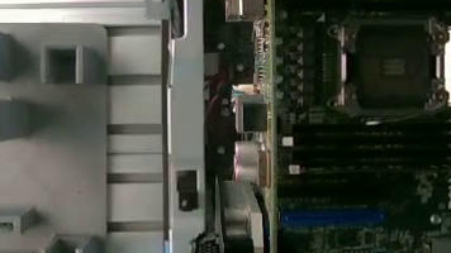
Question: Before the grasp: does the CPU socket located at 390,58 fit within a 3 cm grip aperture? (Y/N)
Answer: N

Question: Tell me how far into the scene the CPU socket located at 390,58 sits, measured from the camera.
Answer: 15.3 in

